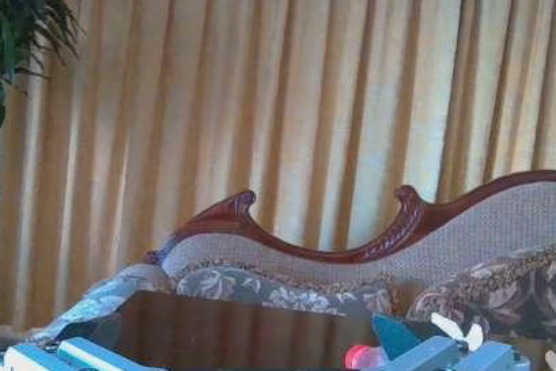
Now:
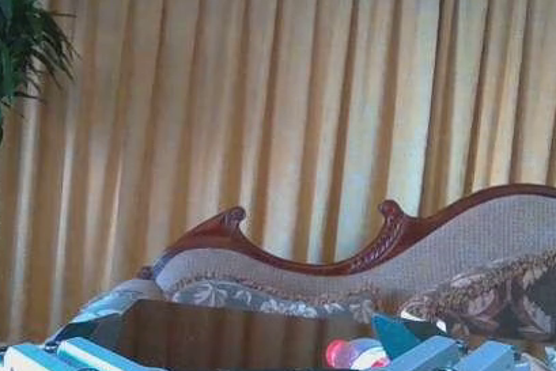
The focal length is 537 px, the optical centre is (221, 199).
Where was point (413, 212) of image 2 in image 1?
[431, 198]
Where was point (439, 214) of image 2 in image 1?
[459, 200]
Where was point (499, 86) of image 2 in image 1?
[524, 67]
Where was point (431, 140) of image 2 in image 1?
[451, 123]
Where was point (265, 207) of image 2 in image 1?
[276, 191]
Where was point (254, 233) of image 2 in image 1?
[265, 217]
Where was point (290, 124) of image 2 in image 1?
[303, 105]
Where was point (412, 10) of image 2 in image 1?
out of view
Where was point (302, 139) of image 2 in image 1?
[315, 120]
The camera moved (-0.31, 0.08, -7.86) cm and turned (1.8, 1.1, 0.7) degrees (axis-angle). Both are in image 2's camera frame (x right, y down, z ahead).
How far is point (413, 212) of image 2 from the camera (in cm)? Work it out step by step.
Match in image 1: (431, 198)
Lens distortion: small
Without the rotation = (431, 198) rotated by (-1.8, -1.1, -0.7) degrees = (419, 212)
Disparity in x = 419 - 413 = 6 px, too small to triangulate
Depth ≈ 239.8 cm
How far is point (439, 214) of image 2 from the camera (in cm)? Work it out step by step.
Match in image 1: (459, 200)
Lens distortion: small
Without the rotation = (459, 200) rotated by (-1.8, -1.1, -0.7) degrees = (447, 214)
Disparity in x = 447 - 439 = 8 px, too small to triangulate
Depth ≈ 197.3 cm
